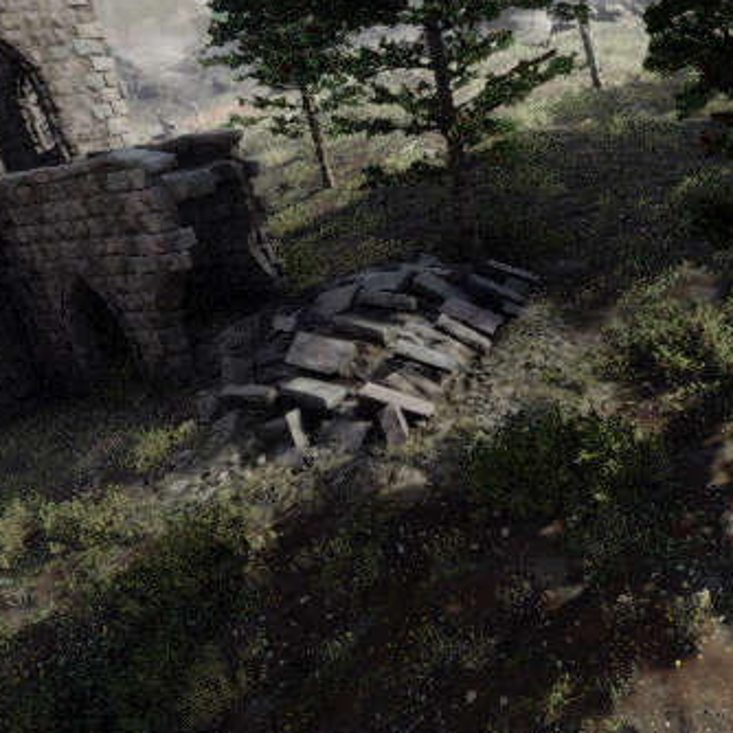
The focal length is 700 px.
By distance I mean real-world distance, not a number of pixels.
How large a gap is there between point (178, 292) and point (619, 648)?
10.9m

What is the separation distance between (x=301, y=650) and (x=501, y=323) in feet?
21.2

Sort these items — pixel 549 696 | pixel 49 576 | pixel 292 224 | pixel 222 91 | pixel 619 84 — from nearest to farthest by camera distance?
pixel 549 696 → pixel 49 576 → pixel 292 224 → pixel 619 84 → pixel 222 91

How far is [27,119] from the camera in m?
21.9

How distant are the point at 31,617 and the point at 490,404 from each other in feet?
23.2

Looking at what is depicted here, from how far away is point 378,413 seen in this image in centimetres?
1157

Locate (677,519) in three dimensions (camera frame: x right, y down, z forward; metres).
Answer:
(3.64, 1.76, 8.13)

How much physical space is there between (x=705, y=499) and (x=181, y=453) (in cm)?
923

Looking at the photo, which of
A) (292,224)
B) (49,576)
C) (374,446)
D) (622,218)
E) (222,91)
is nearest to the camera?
(374,446)

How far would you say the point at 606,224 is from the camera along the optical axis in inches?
609

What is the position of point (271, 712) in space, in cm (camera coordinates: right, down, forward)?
(-89, 355, 855)

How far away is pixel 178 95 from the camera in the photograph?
58.5 m

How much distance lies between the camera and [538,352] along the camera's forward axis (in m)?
12.2

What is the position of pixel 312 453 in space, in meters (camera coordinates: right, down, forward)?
(-0.76, 1.30, 12.16)

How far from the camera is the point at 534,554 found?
8.74 m

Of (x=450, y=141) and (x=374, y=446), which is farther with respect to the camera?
(x=450, y=141)

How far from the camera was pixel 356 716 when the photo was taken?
26.1ft

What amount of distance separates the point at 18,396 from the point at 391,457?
1106 centimetres

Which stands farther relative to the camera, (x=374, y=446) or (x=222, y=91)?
(x=222, y=91)

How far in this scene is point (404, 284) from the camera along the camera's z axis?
47.4ft

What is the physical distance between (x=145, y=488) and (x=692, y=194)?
42.5 ft

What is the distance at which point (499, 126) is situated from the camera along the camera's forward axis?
445 inches
